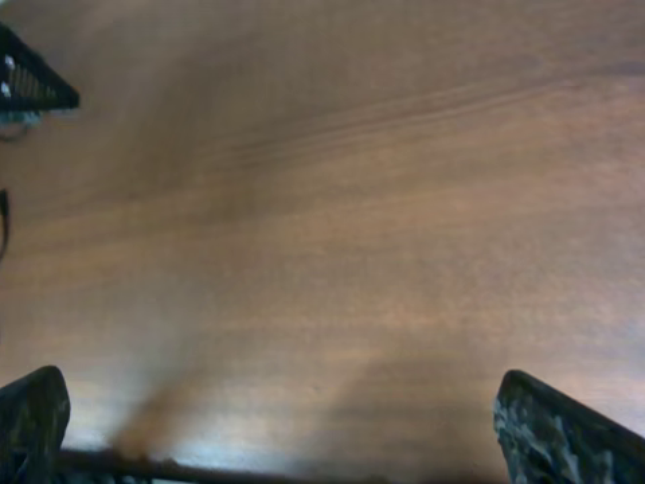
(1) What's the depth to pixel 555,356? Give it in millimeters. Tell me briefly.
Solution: In camera coordinates, pixel 555,356 has a depth of 350mm.
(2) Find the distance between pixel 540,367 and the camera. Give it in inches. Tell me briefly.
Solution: Pixel 540,367 appears at a camera distance of 13.9in.
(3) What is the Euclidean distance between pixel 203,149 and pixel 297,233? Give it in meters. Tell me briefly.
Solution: The 3D distance between pixel 203,149 and pixel 297,233 comes to 0.164m.
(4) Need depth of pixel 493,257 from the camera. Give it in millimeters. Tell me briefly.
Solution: The distance between the lens and pixel 493,257 is 376mm.
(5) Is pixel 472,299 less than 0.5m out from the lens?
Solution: Yes
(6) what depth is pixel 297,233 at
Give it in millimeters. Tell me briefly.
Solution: Measured from the camera, pixel 297,233 is 444mm away.
